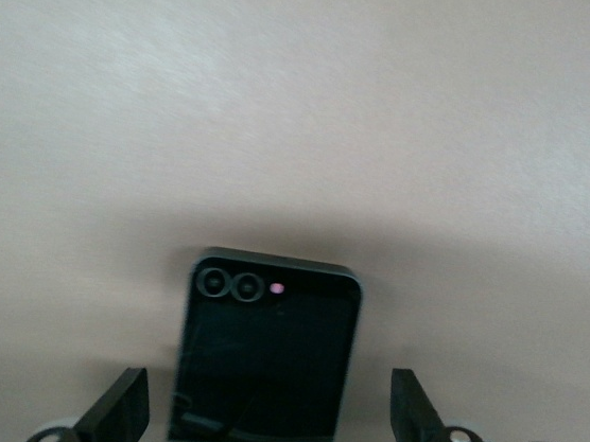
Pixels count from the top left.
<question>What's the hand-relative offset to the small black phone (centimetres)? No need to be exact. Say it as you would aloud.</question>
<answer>Zero centimetres to the left, two centimetres up, one centimetre back</answer>
